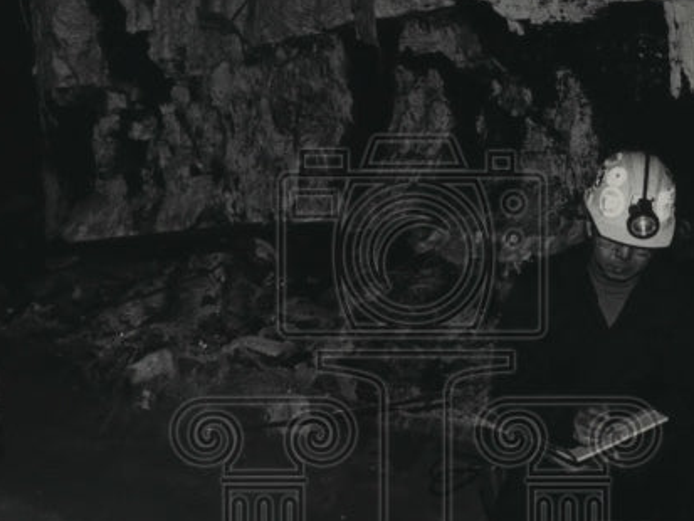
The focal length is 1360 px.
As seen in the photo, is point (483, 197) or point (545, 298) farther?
point (483, 197)

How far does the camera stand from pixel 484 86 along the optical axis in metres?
4.86

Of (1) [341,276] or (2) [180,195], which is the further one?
(2) [180,195]

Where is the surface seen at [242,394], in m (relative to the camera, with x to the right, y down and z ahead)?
(-0.40, 0.51, 5.32)

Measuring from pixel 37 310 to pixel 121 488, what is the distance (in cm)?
214

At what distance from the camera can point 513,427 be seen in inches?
136

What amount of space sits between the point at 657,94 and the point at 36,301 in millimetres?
3457

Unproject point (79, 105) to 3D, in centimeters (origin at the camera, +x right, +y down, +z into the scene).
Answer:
(-140, -82, 716)

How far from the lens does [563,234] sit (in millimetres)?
4649

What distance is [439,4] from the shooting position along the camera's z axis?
487cm

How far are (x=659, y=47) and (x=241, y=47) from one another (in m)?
2.50

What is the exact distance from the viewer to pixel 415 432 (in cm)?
482

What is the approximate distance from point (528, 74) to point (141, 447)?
6.19ft

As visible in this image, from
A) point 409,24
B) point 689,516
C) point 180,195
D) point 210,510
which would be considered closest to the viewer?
point 689,516

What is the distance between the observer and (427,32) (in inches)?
198

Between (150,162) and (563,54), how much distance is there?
9.59ft

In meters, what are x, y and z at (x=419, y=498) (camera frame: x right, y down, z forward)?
(0.23, 0.74, 4.30)

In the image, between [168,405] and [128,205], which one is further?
[128,205]

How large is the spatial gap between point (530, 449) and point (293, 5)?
2.83m

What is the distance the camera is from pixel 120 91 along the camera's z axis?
6.99m

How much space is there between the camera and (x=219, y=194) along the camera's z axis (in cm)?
633

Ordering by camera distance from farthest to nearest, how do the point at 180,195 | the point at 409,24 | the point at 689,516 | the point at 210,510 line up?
the point at 180,195 → the point at 409,24 → the point at 210,510 → the point at 689,516

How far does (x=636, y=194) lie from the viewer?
344cm
